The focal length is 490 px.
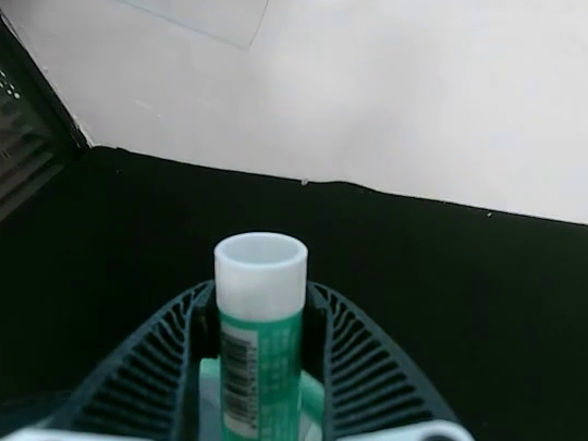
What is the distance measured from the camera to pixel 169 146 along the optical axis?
0.536m

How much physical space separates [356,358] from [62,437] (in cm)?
5.5

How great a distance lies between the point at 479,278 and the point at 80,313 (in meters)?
0.344

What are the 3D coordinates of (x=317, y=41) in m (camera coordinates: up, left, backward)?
(0.127, -0.017, -0.351)

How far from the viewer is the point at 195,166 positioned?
0.556 m

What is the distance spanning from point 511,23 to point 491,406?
0.236 metres

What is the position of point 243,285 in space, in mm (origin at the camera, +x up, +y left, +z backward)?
(-15, 11, -111)

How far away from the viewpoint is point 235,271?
11.1 cm

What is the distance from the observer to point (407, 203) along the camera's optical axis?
450 mm

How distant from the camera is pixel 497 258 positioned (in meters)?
0.391

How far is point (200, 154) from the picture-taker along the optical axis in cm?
51.9

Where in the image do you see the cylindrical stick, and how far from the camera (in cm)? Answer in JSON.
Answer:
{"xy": [259, 370], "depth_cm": 11.8}

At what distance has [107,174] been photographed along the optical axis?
581 mm

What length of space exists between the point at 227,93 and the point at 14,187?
338 millimetres

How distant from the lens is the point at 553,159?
342 mm

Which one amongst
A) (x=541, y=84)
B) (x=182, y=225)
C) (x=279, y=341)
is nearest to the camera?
(x=279, y=341)

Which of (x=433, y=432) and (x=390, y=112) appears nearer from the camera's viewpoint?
(x=433, y=432)

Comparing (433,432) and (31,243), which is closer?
(433,432)
